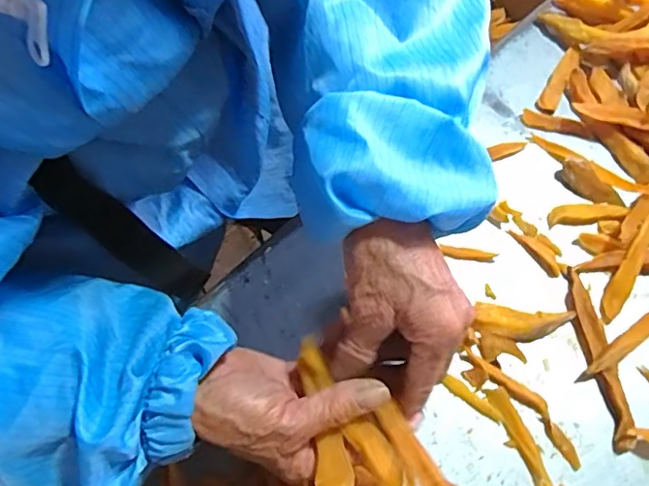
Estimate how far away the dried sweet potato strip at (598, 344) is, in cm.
41.7
